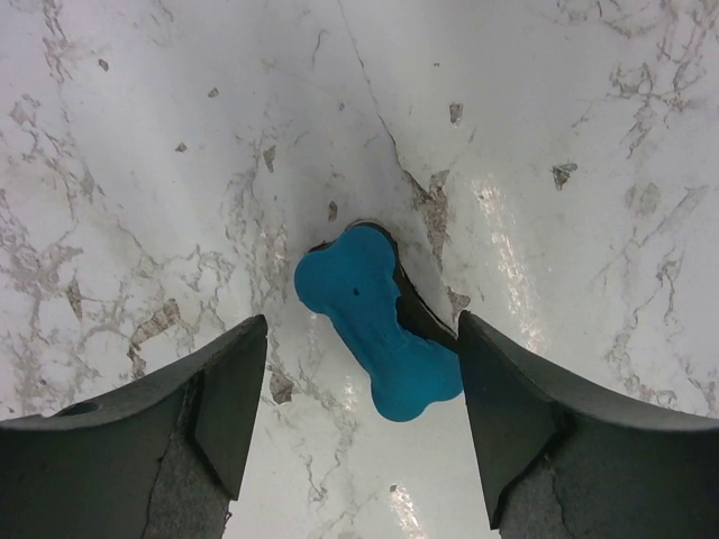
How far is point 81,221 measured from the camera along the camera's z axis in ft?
0.556

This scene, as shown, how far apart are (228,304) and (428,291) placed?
8.0 cm

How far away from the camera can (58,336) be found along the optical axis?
0.600ft

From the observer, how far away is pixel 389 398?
16.0cm

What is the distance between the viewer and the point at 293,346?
0.594ft

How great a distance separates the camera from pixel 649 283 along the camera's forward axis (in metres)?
0.170

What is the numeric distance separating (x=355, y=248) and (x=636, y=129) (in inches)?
4.28

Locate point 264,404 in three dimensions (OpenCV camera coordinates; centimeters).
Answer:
(-4.3, 5.7, 18.9)

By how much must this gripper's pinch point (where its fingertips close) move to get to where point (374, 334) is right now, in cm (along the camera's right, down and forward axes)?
(0.5, 0.3, 0.4)

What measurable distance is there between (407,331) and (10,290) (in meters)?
0.162

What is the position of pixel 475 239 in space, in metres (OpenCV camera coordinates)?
(0.042, -0.012, 0.167)

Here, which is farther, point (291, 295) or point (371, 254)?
point (291, 295)

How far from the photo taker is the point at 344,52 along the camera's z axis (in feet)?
0.495

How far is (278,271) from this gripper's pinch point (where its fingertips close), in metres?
0.044

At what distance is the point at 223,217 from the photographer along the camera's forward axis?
16.7 cm

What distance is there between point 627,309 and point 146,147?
0.638ft

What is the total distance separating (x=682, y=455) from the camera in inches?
1.80

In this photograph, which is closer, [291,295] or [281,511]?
[291,295]

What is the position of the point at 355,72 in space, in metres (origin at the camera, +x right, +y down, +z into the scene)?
(-0.004, -0.069, 0.153)

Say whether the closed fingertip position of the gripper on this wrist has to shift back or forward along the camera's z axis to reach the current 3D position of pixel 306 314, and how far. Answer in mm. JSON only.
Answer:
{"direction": "forward", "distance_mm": 28}

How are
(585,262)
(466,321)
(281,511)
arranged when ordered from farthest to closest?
(281,511) → (585,262) → (466,321)

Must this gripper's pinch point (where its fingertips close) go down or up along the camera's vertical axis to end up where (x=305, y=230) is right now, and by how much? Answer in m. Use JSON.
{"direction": "up", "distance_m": 0.034}

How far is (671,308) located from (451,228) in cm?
9.4

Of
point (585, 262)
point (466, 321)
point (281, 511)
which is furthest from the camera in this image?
point (281, 511)

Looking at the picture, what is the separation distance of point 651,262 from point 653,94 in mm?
61

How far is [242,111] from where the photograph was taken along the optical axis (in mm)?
157
